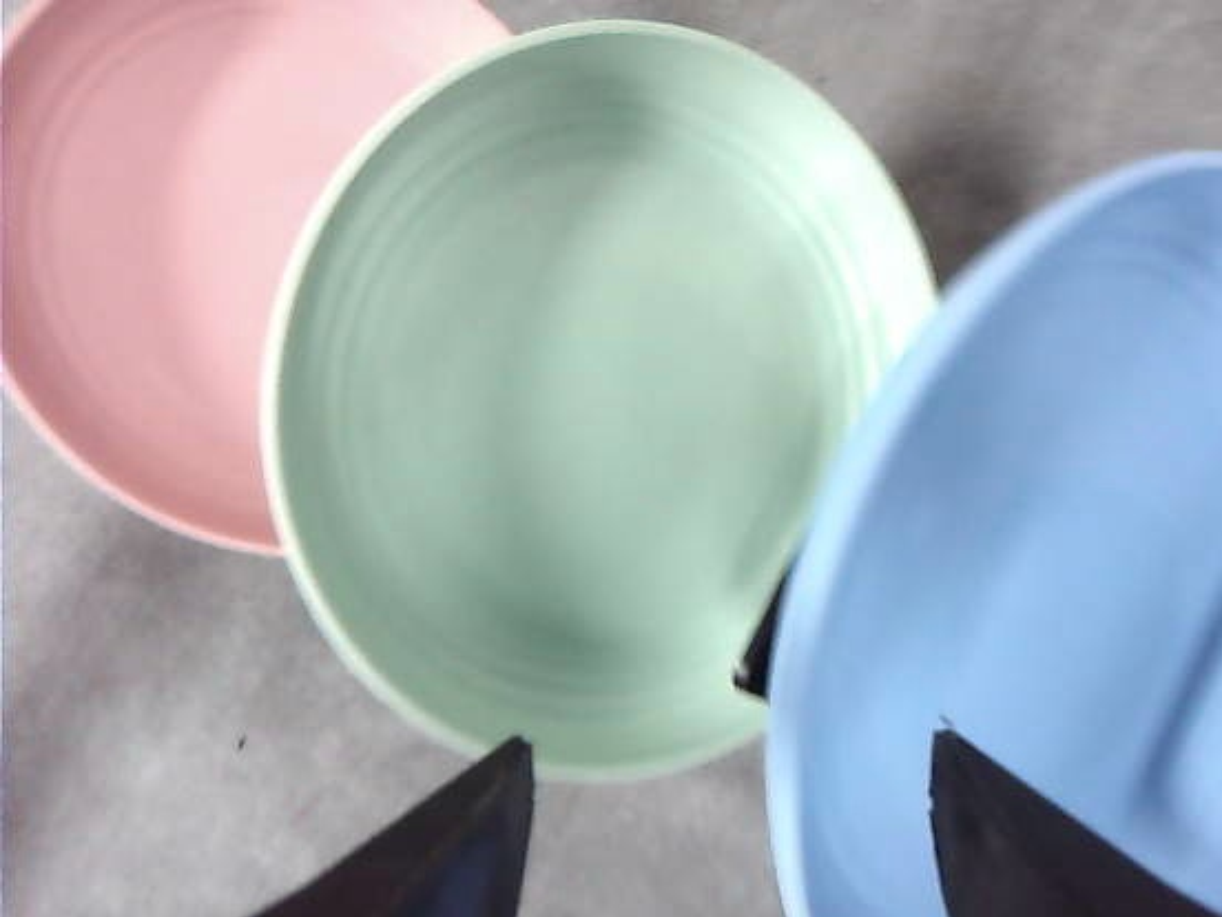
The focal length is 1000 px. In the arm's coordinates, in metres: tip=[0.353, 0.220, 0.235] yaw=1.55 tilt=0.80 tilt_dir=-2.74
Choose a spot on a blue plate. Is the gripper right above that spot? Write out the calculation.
Blue plate: at (1103, 537)
Going straight down, the gripper lands at: (902, 817)
Offset right in the image ≈ 0.045 m
Offset up in the image ≈ 0.064 m
Image right, in the arm's axes = (cos(yaw), sin(yaw)) = (cos(1.55), sin(1.55)) = (0.021, 1.000)
Image up, in the arm's axes = (-sin(yaw), cos(yaw)) = (-1.000, 0.021)
Move = offset right · image right + offset up · image up = 0.045 · (0.021, 1.000) + 0.064 · (-1.000, 0.021) = (-0.063, 0.046) m
Target = tip + move = (0.353, 0.220) + (-0.063, 0.046) = (0.290, 0.266) m
Length of the move = √((-0.063)² + 0.046²) = 0.078 m
Lined up (within 0.02 m)? 0.078 ≥ 0.02, so no
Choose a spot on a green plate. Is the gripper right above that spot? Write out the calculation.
Green plate: at (603, 293)
Going straight down, the gripper lands at: (902, 817)
Offset right in the image ≈ -0.077 m
Offset up in the image ≈ 0.141 m
Image right, in the arm's axes = (cos(yaw), sin(yaw)) = (cos(1.55), sin(1.55)) = (0.021, 1.000)
Image up, in the arm's axes = (-sin(yaw), cos(yaw)) = (-1.000, 0.021)
Move = offset right · image right + offset up · image up = -0.077 · (0.021, 1.000) + 0.141 · (-1.000, 0.021) = (-0.143, -0.074) m
Target = tip + move = (0.353, 0.220) + (-0.143, -0.074) = (0.210, 0.146) m
Length of the move = √((-0.143)² + (-0.074)²) = 0.161 m
Lined up (within 0.02 m)? 0.161 ≥ 0.02, so no
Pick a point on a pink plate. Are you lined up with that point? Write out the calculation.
Pink plate: at (180, 131)
Going straight down, the gripper lands at: (902, 817)
Offset right in the image ≈ -0.221 m
Offset up in the image ≈ 0.216 m
Image right, in the arm's axes = (cos(yaw), sin(yaw)) = (cos(1.55), sin(1.55)) = (0.021, 1.000)
Image up, in the arm's axes = (-sin(yaw), cos(yaw)) = (-1.000, 0.021)
Move = offset right · image right + offset up · image up = -0.221 · (0.021, 1.000) + 0.216 · (-1.000, 0.021) = (-0.221, -0.216) m
Target = tip + move = (0.353, 0.220) + (-0.221, -0.216) = (0.132, 0.004) m
Length of the move = √((-0.221)² + (-0.216)²) = 0.309 m
Lined up (within 0.02 m)? 0.309 ≥ 0.02, so no
